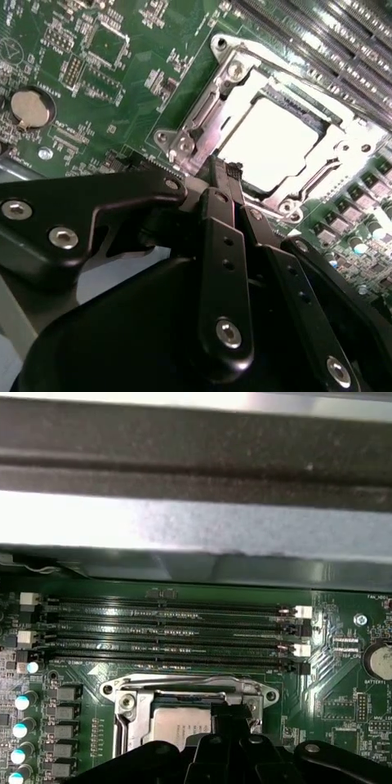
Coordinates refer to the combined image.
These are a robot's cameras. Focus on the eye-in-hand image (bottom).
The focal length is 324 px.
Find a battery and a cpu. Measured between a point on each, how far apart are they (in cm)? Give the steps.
Battery: at (382, 660), depth: about 18.6 cm
Cpu: at (181, 723), depth: about 17.8 cm
Offset in the image plane: about 12.0 cm
Depth offset = 18.6 - 17.8 = 0.8 cm
Distance = sqrt(offset in the image plane^2 + depth offset^2) = sqrt(12.0^2 + 0.8^2) = 12.0 cm
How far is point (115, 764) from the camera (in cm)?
9.8
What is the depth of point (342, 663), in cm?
19.1
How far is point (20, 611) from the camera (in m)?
0.170
